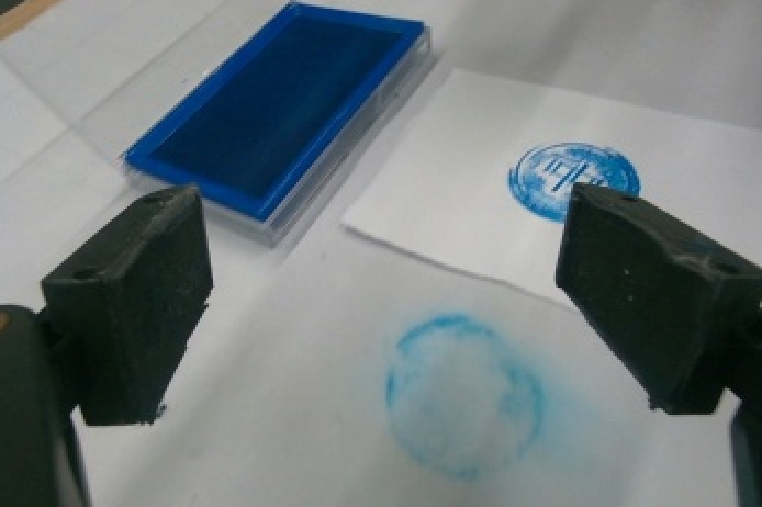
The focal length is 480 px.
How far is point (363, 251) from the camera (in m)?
0.179
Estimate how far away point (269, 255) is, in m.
0.185
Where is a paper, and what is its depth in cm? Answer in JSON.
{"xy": [734, 178], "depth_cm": 17.0}
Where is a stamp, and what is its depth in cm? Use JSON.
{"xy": [558, 165], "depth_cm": 18.7}
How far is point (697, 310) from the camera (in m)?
0.066
